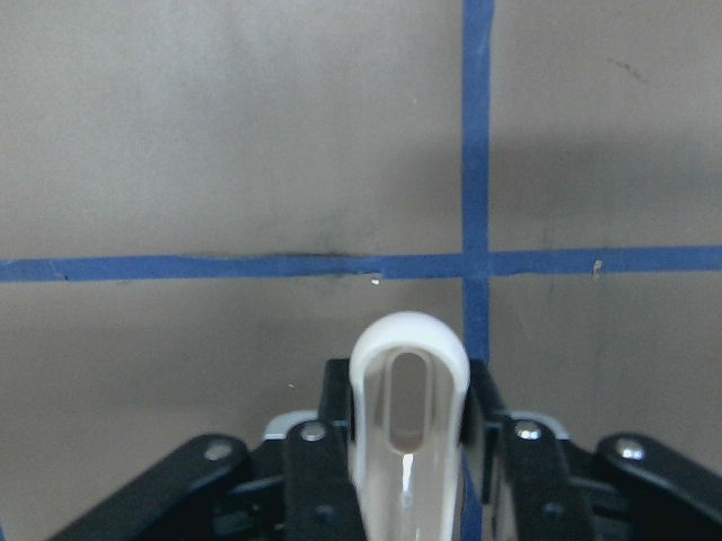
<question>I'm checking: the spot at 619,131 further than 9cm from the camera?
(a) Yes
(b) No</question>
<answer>a</answer>
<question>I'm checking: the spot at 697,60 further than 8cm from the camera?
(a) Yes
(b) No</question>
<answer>a</answer>
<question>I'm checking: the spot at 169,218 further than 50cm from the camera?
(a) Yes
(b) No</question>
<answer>b</answer>
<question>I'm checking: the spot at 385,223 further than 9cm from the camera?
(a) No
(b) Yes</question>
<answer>b</answer>
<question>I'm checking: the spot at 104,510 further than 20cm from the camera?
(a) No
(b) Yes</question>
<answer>a</answer>
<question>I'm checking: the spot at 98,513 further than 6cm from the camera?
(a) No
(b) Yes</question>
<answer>b</answer>
